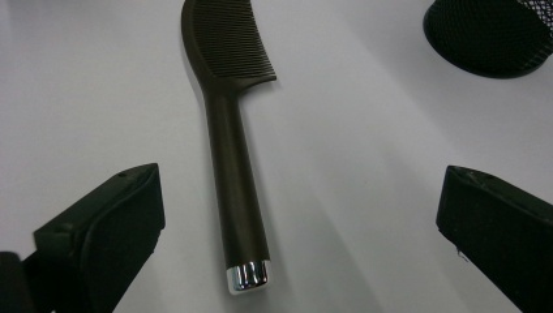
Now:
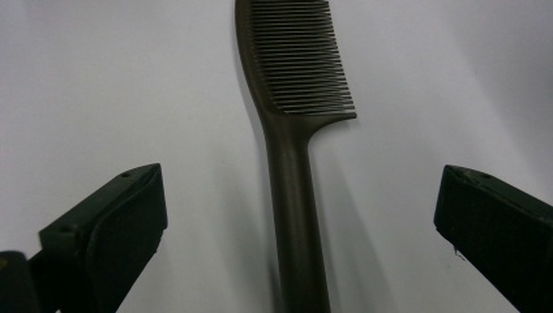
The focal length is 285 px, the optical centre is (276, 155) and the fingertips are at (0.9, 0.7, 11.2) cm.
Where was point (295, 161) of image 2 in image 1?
[226, 112]
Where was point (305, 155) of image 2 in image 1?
[235, 107]
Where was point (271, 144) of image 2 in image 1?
[209, 103]
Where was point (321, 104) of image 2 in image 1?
[247, 70]
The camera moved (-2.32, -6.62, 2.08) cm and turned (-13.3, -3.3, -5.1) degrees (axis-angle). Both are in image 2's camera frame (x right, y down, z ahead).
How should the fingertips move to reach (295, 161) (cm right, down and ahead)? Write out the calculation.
Match in image 1: (226, 112)
Lens distortion: small
With the camera's turn undone = (226, 112) rotated by (13.3, 3.3, 5.1) degrees = (247, 37)
Shift in y = 37 - 161 = -124 px
Pixels from centre = 37 - 155 = -118 px
Depth = (focal length * move down - pixels from centre * move ahead) / shift = (285 * (-6.62) - (-118) * 2.08) / (-124) = (-1886.7 - (-245.44)) / (-124) = -1641.26 / (-124) = 13.2 cm
Right of the camera = (x - centre x) * depth / focal length = (295 - 276) * 13.2 / 285 = 0.9 cm
Down from the camera = (y - centre y) * depth / focal length = (161 - 155) * 13.2 / 285 = 0.3 cm
From the fingertips = (right, down, depth) - fingertips = (0.9, 0.3, 13.2) - (0.9, 0.7, 11.2) = (0.0, -0.4, 2.0) cm
Between the fingers? no
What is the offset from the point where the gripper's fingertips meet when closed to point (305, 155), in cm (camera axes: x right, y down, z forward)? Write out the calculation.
Match in image 1: (235, 107)
Lens distortion: small
With the camera's turn undone = (235, 107) rotated by (13.3, 3.3, 5.1) degrees = (257, 32)
Shift in y = 32 - 155 = -123 px
Pixels from centre = 32 - 155 = -123 px
Depth = (focal length * move down - pixels from centre * move ahead) / shift = (285 * (-6.62) - (-123) * 2.08) / (-123) = (-1886.7 - (-255.84)) / (-123) = -1630.86 / (-123) = 13.3 cm
Right of the camera = (x - centre x) * depth / focal length = (305 - 276) * 13.3 / 285 = 1.4 cm
Down from the camera = (y - centre y) * depth / focal length = (155 - 155) * 13.3 / 285 = 0.0 cm
From the fingertips = (right, down, depth) - fingertips = (1.4, 0.0, 13.3) - (0.9, 0.7, 11.2) = (0.5, -0.7, 2.1) cm
Between the fingers? no
